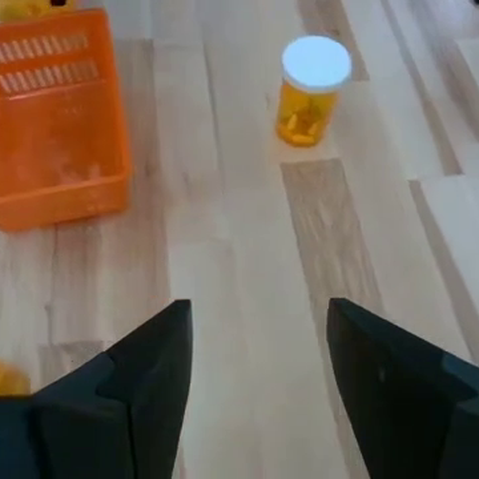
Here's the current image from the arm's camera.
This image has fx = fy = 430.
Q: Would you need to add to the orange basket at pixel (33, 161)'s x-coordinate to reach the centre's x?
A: yes
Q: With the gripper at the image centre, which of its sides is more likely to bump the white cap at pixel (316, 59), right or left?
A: right
